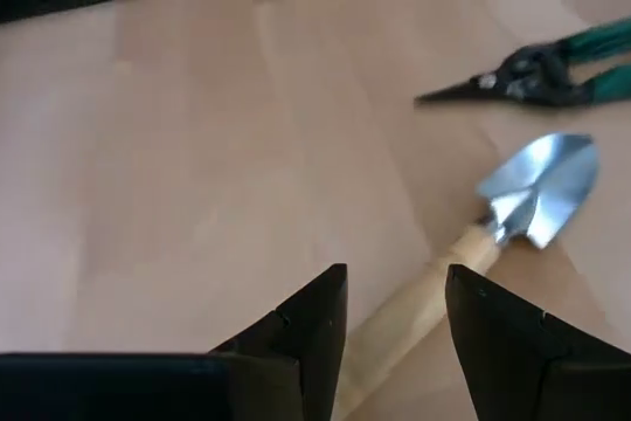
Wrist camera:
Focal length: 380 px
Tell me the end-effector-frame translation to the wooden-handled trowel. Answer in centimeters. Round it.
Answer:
Roughly 6cm right, 1cm up and 4cm forward.
